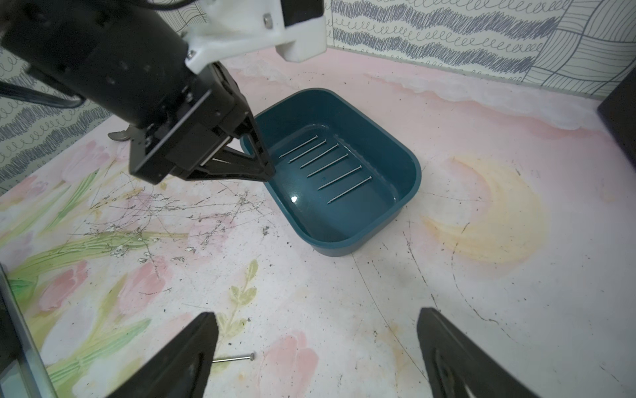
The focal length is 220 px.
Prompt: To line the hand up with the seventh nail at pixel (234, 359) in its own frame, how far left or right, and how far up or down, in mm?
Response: 88 mm to the left and 169 mm down

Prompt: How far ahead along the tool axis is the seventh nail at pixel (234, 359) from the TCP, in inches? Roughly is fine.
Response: About 3 in

